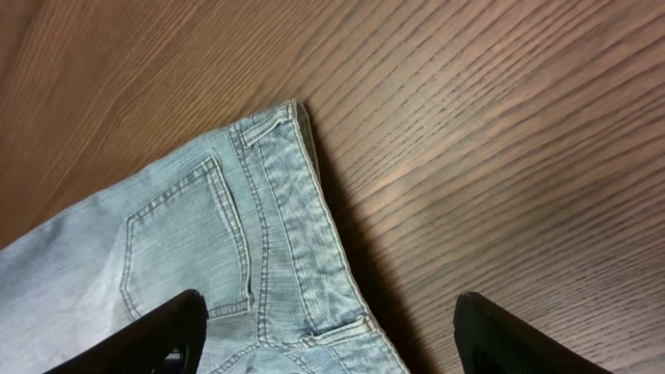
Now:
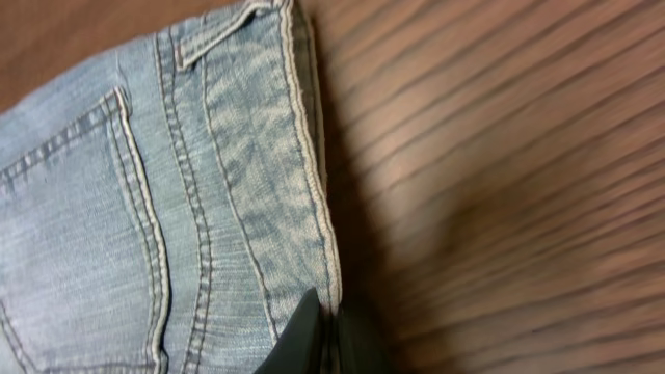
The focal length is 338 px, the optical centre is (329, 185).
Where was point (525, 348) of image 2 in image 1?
[421, 193]
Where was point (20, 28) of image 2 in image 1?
[130, 65]
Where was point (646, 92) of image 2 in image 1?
[460, 46]
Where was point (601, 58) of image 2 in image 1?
[437, 31]
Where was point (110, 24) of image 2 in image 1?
[180, 54]
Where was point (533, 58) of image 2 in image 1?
[404, 36]
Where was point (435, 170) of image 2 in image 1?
[364, 106]
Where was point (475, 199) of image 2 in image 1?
[385, 118]
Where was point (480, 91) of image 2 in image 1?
[380, 59]
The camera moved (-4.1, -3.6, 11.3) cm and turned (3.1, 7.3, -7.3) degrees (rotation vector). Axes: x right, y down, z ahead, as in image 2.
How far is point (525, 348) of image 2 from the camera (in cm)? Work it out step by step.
Match in image 1: (421, 193)
Lens distortion: small
Without the rotation = (421, 193) rotated by (-3.1, -7.3, 7.3) degrees = (374, 220)
Shift in x = 374 - 525 = -151 px
Pixels from centre = 374 - 329 = 45 px
Depth = (focal length * move right - pixels from centre * move ahead) / shift = (338 * (-4.1) - 45 * 11.3) / (-151) = (-1385.8 - 508.5) / (-151) = -1894.3 / (-151) = 12.5 cm
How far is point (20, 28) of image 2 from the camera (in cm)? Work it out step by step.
Match in image 1: (130, 65)
Lens distortion: small
Without the rotation = (130, 65) rotated by (-3.1, -7.3, 7.3) degrees = (90, 47)
Shift in x = 90 - 20 = 70 px
Pixels from centre = 90 - 329 = -239 px
Depth = (focal length * move right - pixels from centre * move ahead) / shift = (338 * (-4.1) - (-239) * 11.3) / 70 = (-1385.8 - (-2700.7)) / 70 = 1314.9 / 70 = 18.8 cm
